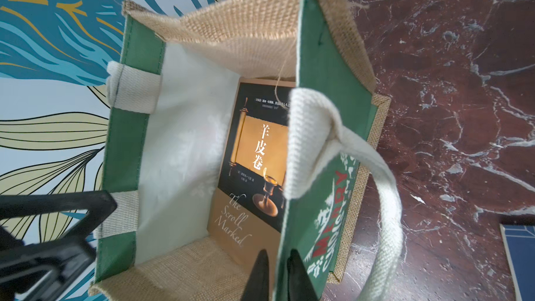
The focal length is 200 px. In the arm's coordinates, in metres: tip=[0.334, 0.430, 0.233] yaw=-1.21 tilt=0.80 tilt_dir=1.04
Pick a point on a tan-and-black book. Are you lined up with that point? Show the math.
Tan-and-black book: at (258, 156)
Going straight down, the gripper lands at: (313, 236)
Offset right in the image ≈ -0.090 m
Offset up in the image ≈ 0.059 m
Image right, in the arm's axes = (cos(yaw), sin(yaw)) = (cos(-1.21), sin(-1.21)) = (0.353, -0.936)
Image up, in the arm's axes = (-sin(yaw), cos(yaw)) = (0.936, 0.353)
Move = offset right · image right + offset up · image up = -0.090 · (0.353, -0.936) + 0.059 · (0.936, 0.353) = (0.023, 0.105) m
Target = tip + move = (0.334, 0.430) + (0.023, 0.105) = (0.357, 0.535) m
Distance to move = √(0.023² + 0.105²) = 0.107 m
Lined up (within 0.02 m)? 0.107 ≥ 0.02, so no
